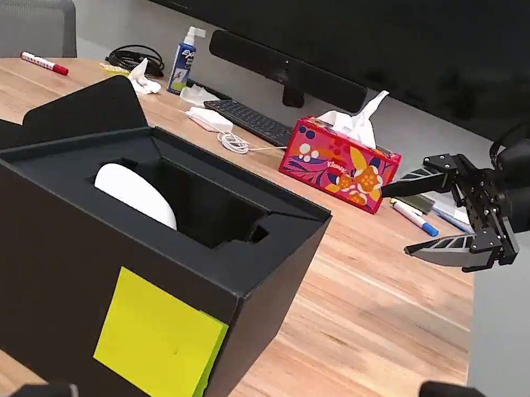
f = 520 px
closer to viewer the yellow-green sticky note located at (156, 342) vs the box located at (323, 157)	The yellow-green sticky note
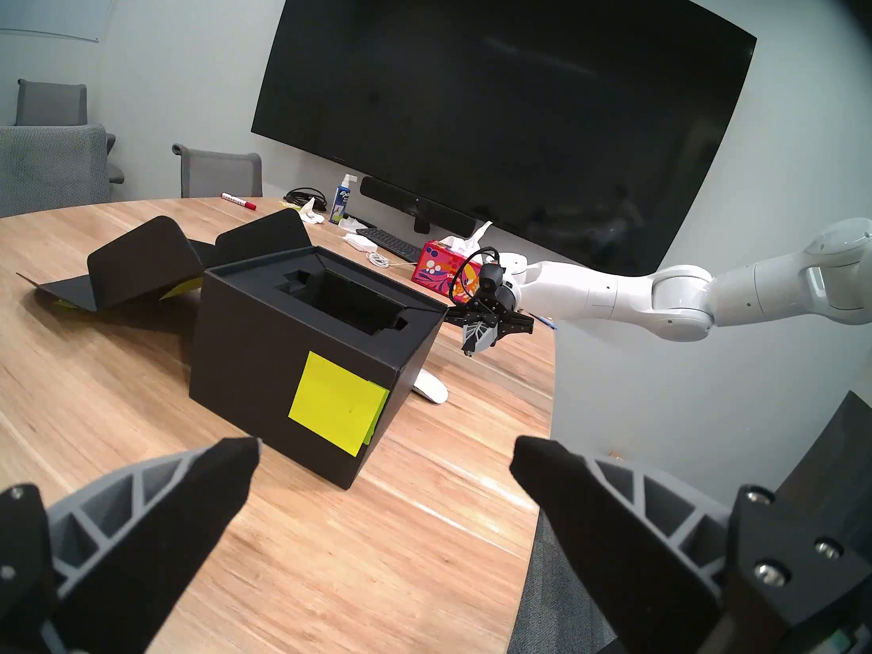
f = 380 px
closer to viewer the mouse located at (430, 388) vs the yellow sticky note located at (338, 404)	The yellow sticky note
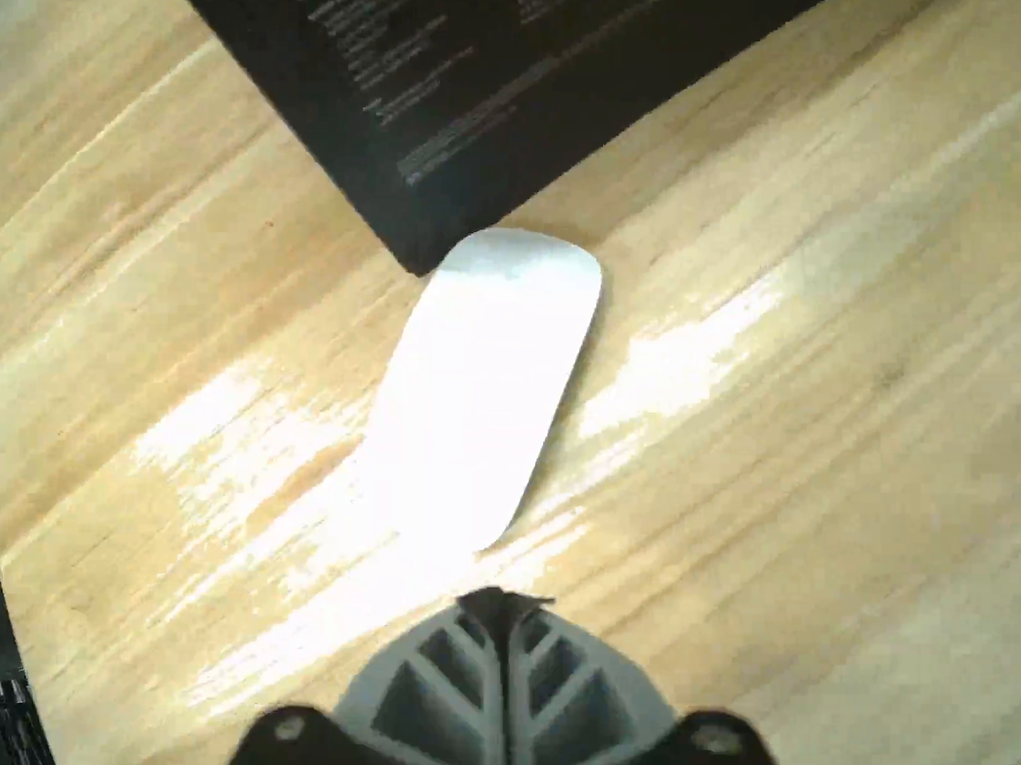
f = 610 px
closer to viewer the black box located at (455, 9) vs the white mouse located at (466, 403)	The black box
